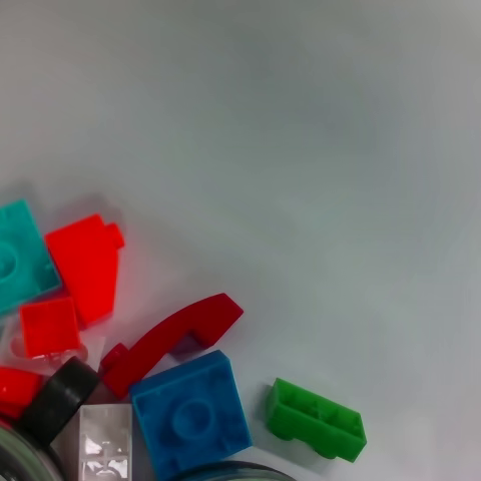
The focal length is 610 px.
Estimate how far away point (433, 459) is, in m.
0.212
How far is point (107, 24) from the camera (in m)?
0.228
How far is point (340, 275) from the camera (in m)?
0.221
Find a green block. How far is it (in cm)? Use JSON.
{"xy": [301, 415], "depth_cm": 19.5}
